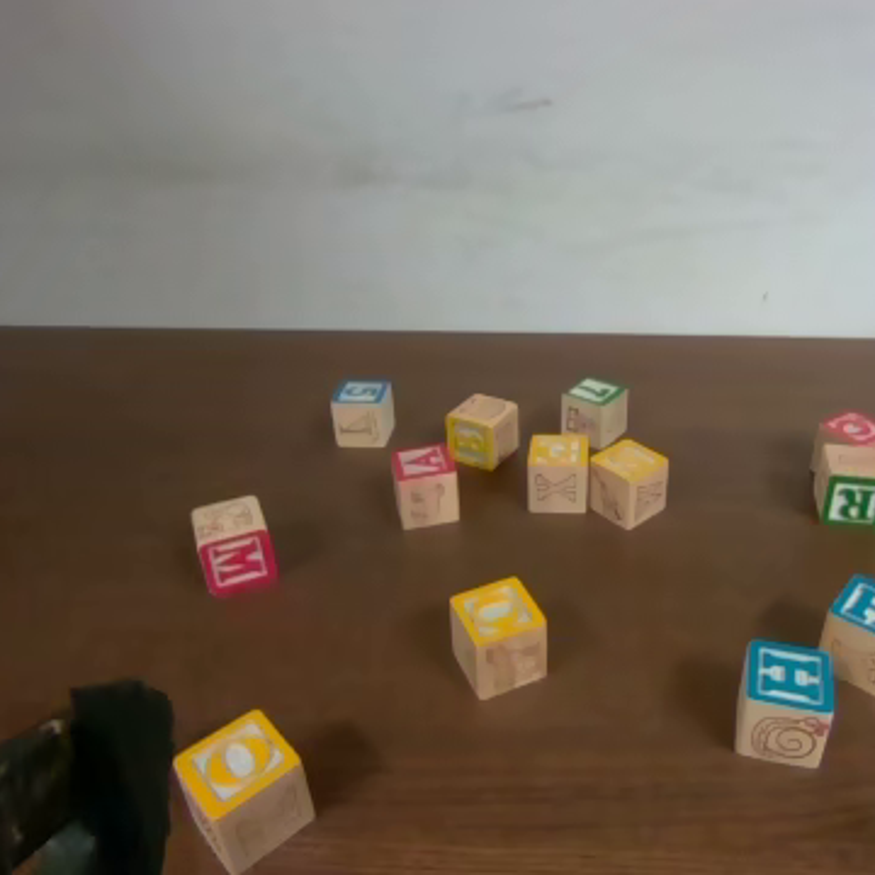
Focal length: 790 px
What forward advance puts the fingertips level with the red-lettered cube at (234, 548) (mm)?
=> 225 millimeters.
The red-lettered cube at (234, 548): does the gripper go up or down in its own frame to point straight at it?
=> Move the gripper down.
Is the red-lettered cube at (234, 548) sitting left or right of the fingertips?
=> For the red-lettered cube at (234, 548), it's left.
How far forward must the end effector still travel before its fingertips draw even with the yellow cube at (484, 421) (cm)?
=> 32.9 centimeters ahead.
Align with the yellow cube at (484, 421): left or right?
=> Looks like left.
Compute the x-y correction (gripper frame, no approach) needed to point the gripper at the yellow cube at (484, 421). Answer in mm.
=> It's 41 millimeters left and 113 millimeters down.
